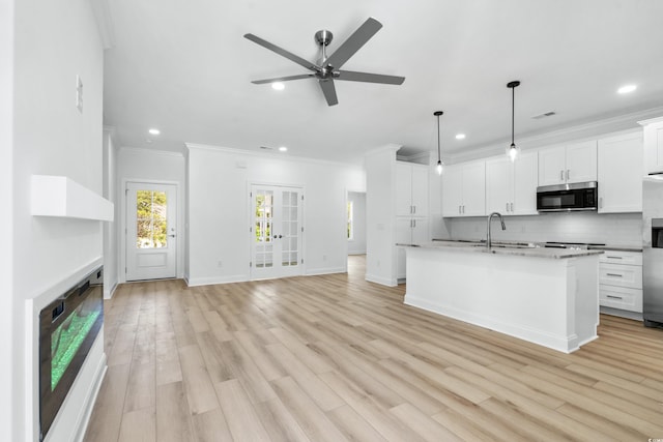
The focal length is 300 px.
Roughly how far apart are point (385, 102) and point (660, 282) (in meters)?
3.80

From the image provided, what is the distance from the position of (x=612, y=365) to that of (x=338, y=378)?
230cm

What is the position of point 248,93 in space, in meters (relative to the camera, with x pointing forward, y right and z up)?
(3.57, -0.99, 1.51)

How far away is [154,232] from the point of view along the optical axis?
6.24m

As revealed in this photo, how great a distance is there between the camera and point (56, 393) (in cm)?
128

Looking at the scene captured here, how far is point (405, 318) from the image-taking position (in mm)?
3742

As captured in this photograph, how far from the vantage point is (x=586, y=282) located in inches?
121

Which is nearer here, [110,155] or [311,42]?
[311,42]

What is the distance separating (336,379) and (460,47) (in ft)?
9.68

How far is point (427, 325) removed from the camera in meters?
3.48

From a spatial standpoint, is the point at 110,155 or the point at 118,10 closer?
the point at 118,10

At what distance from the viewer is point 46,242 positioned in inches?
48.2

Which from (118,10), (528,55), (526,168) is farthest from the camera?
(526,168)

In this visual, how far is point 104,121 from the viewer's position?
454cm

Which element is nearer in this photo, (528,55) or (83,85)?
(83,85)

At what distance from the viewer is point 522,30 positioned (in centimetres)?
240

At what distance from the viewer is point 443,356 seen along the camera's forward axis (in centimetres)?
266

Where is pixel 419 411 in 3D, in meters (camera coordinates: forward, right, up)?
(1.88, 0.55, -1.19)

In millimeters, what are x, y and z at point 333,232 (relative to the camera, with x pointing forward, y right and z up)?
(7336, 38, -278)

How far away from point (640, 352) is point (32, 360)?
4313 mm

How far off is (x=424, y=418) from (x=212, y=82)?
3595 mm

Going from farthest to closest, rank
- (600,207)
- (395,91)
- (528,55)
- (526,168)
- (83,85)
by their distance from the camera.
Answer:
(526,168), (600,207), (395,91), (528,55), (83,85)

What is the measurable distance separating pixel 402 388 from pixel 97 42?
11.2ft
